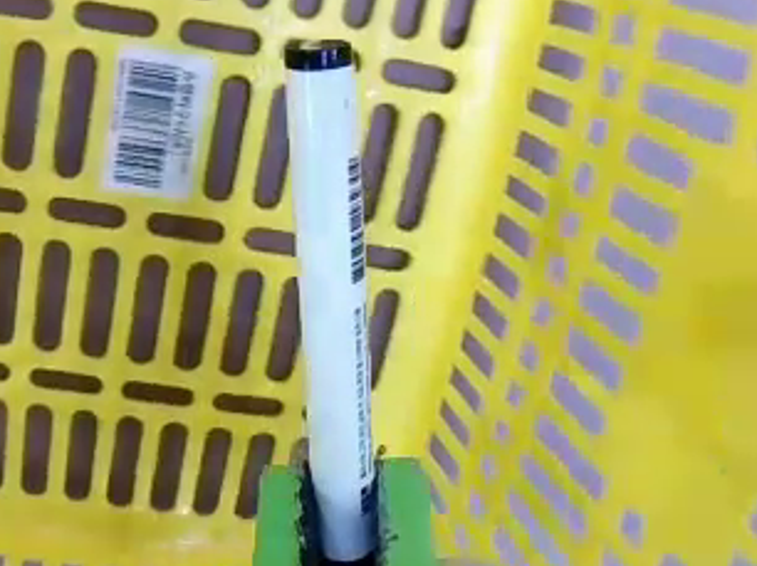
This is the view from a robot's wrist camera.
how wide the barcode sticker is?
around 2.4 centimeters
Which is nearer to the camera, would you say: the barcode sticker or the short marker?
the short marker
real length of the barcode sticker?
around 3.9 centimeters
